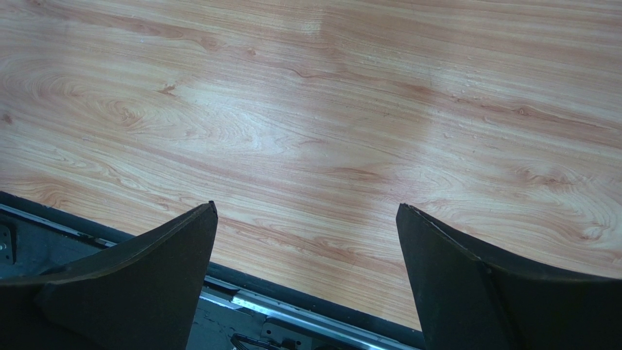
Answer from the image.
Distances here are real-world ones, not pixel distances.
Compute the norm of the vector from the spot at (112,76) to the spot at (572,186). No need to be exact. 50 centimeters
Which sits further from the lens, the spot at (61,87) or the spot at (250,47)? the spot at (61,87)
Measure the straight-line distance from the spot at (220,71) to the spot at (357,329). No need to be exact. 34 centimeters
What distance is the spot at (295,253) from the camera at? No need to be exact. 37 centimeters
What's the distance from my viewpoint to the spot at (220,71)? No need to be exact. 34 centimeters
What's the distance between the spot at (295,253) and the spot at (250,47)? No need to be exact. 23 centimeters
quick q: the spot at (572,186) farther from cam than the spot at (357,329)? (yes/no) no
Give the depth of the spot at (112,76) relative to the camera. No need to be exact. 37 centimeters
